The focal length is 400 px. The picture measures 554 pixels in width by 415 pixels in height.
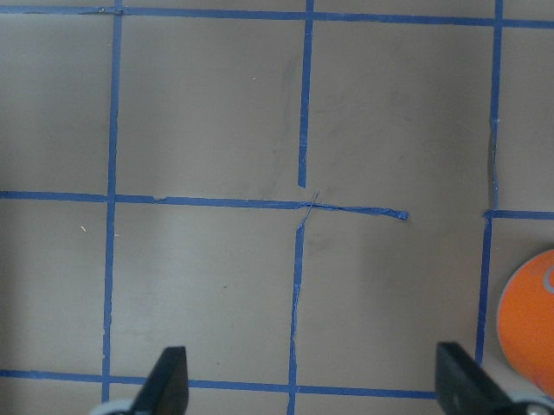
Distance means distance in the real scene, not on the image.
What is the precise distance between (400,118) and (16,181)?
497 mm

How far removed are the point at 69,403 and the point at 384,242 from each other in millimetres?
466

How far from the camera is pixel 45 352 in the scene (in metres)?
0.528

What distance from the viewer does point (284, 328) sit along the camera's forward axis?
20.49 inches

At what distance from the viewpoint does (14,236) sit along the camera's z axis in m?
0.521

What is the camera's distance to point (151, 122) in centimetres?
51.0

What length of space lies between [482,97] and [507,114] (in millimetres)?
38

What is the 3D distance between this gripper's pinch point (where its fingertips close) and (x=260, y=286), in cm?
36.2

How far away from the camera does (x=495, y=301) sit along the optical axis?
1.685 feet

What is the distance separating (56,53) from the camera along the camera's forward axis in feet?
1.668

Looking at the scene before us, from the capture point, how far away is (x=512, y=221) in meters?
0.508

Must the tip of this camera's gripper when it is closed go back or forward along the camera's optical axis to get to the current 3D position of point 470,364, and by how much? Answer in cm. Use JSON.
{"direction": "back", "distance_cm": 3.5}

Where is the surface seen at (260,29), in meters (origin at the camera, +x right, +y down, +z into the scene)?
(-0.023, -0.224, 0.502)

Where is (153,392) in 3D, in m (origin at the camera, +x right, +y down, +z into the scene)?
(-0.035, 0.052, 0.114)

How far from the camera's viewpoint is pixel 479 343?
0.517 metres

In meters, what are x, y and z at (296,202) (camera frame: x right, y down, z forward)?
(0.023, -0.008, 0.512)

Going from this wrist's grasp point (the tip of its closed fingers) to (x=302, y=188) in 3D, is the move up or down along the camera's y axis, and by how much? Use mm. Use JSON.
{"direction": "up", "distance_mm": 84}

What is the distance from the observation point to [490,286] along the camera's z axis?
51.3 cm

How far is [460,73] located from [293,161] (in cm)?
23.5

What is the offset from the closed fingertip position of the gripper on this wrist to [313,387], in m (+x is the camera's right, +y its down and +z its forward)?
(0.034, 0.176, 0.363)

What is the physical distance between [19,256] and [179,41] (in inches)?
13.68

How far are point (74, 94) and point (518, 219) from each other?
0.585 m
